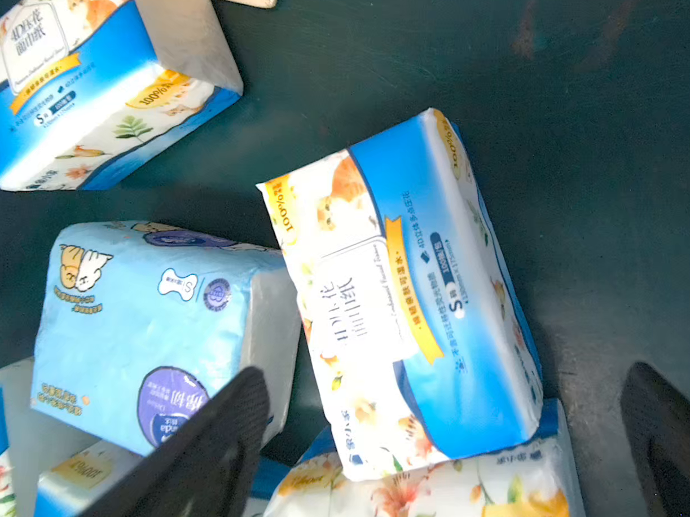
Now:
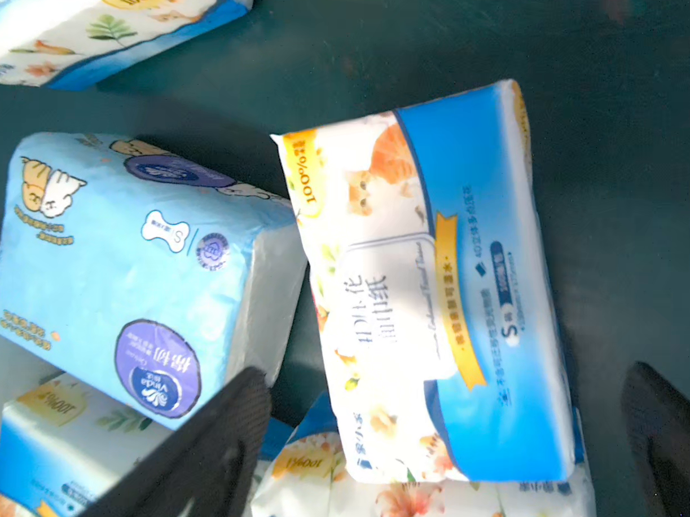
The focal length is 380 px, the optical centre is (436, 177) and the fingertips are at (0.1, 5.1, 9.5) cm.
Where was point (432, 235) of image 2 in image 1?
[384, 236]
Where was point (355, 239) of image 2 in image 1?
[325, 252]
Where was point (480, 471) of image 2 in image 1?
[454, 444]
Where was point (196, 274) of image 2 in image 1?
[204, 316]
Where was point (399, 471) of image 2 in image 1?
[386, 459]
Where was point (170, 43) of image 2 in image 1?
[179, 135]
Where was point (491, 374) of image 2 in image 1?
[446, 346]
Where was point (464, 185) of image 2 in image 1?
[403, 192]
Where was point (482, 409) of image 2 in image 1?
[444, 380]
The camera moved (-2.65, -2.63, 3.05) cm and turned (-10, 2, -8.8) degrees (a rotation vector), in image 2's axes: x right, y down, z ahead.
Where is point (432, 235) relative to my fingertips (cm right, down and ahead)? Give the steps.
Same point in image 1: (384, 236)
Lens distortion: small
Corrected for the turn = (384, 236) rotated by (10, -2, 8.8) degrees = (368, 160)
Disparity in y = 160 − 235 = -75 px
Pixels from centre = 160 − 177 = -17 px
Depth = (focal length × move down − pixels from centre × move ahead) ÷ disparity = (380 × (-2.63) − (-17) × 3.05) ÷ (-75) = (-999.4 − (-51.85)) ÷ (-75) = -947.55 ÷ (-75) = 12.6 cm
Right of the camera = (x − centre x) × depth ÷ focal length = (432 − 436) × 12.6 ÷ 380 = -0.1 cm
Down from the camera = (y − centre y) × depth ÷ focal length = (235 − 177) × 12.6 ÷ 380 = 1.9 cm
From the fingertips = (right, down, depth) − fingertips = (-0.1, 1.9, 12.6) − (0.1, 5.1, 9.5) = (-0.2, -3.2, 3.1) cm
Would the fingertips close on that exact spot? no
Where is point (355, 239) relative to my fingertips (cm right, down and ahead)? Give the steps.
Same point in image 1: (325, 252)
Lens distortion: small
Corrected for the turn = (325, 252) rotated by (10, -2, 8.8) degrees = (307, 167)
Disparity in y = 167 − 239 = -72 px
Pixels from centre = 167 − 177 = -10 px
Depth = (focal length × move down − pixels from centre × move ahead) ÷ disparity = (380 × (-2.63) − (-10) × 3.05) ÷ (-72) = (-999.4 − (-30.5)) ÷ (-72) = -968.9 ÷ (-72) = 13.5 cm
Right of the camera = (x − centre x) × depth ÷ focal length = (355 − 436) × 13.5 ÷ 380 = -2.9 cm
Down from the camera = (y − centre y) × depth ÷ focal length = (239 − 177) × 13.5 ÷ 380 = 2.2 cm
From the fingertips = (right, down, depth) − fingertips = (-2.9, 2.2, 13.5) − (0.1, 5.1, 9.5) = (-3.0, -2.9, 4.0) cm
Would the fingertips close on that exact spot? no
